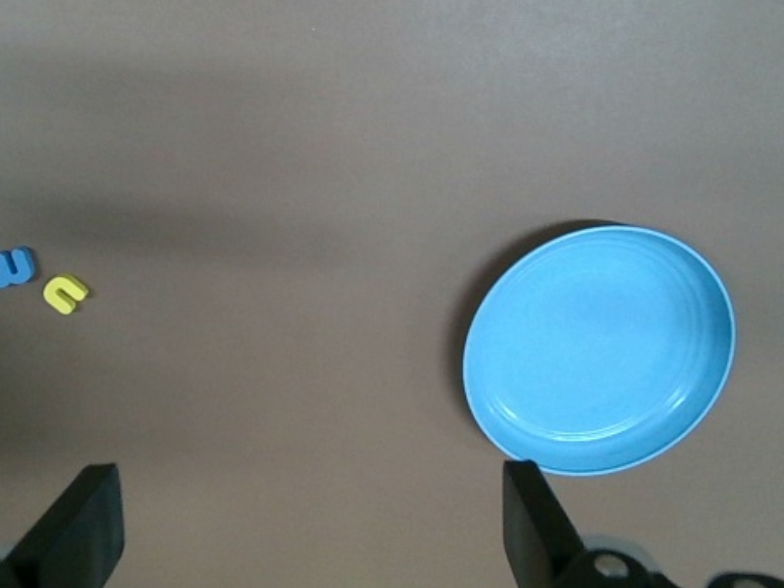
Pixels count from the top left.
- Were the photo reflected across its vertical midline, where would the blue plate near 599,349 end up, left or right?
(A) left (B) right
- (A)
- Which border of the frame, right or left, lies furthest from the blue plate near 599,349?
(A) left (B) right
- (A)
